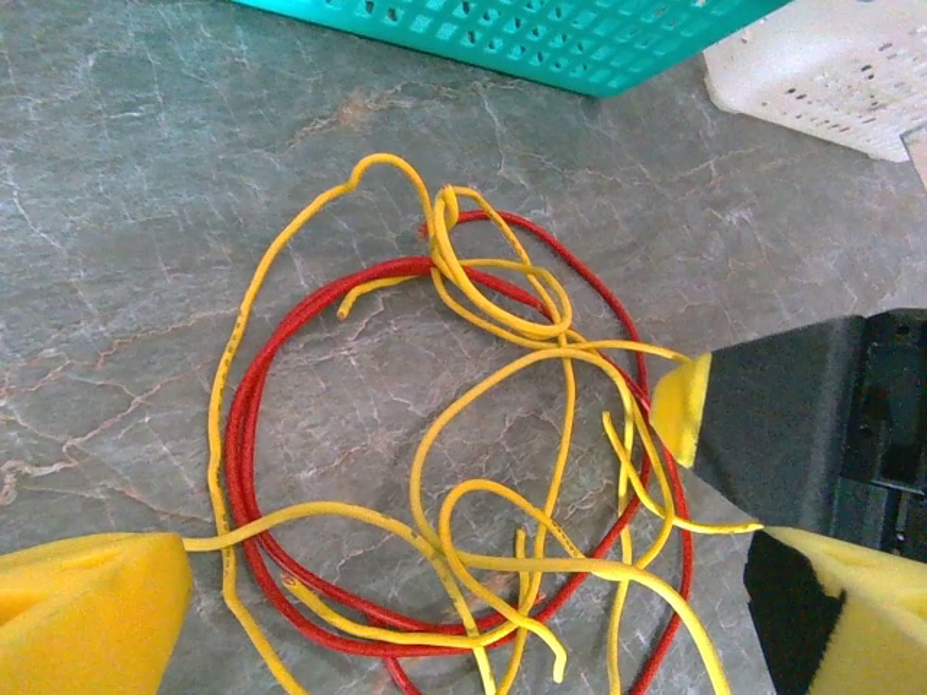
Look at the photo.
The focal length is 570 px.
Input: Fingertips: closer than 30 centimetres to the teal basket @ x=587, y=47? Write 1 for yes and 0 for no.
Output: 1
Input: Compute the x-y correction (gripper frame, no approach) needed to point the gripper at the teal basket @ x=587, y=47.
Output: 4.8 centimetres right / 8.2 centimetres up
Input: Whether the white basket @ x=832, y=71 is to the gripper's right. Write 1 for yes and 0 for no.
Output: 1
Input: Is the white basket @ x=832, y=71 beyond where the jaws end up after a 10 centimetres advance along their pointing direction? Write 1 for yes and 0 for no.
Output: 1
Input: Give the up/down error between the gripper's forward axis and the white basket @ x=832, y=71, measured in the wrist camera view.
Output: 7.4 centimetres up
